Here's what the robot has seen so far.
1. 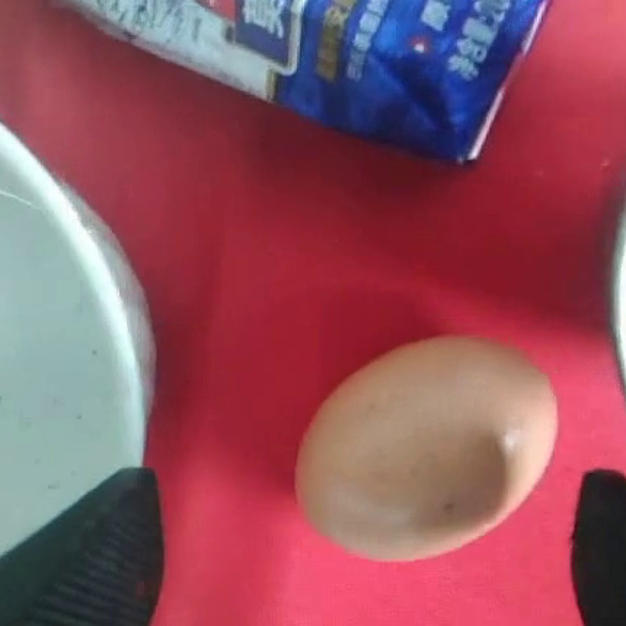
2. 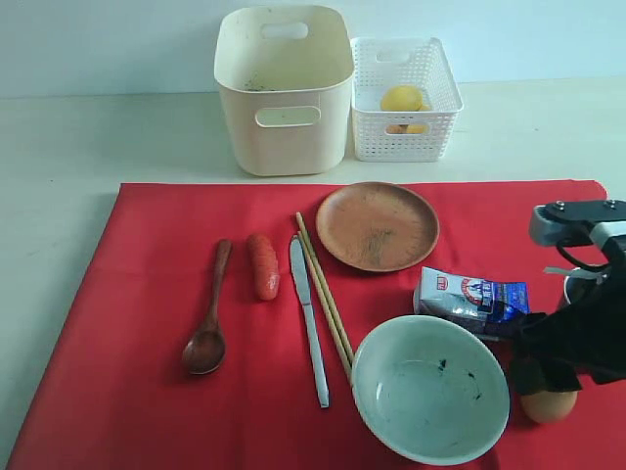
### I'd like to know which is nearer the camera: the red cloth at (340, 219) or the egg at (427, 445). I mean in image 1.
Going with the egg.

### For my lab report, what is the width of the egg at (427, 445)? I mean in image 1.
My estimate is 2.3 inches.

